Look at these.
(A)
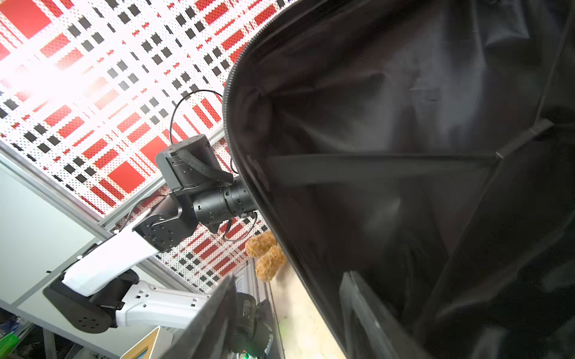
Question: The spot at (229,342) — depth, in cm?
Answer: 8.6

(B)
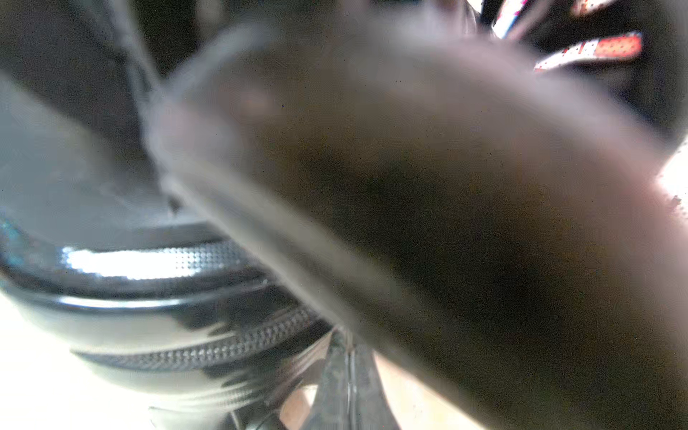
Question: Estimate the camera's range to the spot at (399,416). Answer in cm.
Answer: 15.5

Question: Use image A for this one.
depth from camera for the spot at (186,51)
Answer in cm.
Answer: 54.8

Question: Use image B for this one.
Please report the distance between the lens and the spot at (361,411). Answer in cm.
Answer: 6.1

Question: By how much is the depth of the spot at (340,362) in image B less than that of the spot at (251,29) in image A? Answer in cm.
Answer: 49.8

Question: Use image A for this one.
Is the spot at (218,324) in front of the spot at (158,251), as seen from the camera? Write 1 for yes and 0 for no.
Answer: 1

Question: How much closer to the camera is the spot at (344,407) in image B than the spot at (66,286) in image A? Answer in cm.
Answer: 27.7

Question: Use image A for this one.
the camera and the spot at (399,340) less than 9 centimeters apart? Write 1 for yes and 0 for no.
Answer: 1

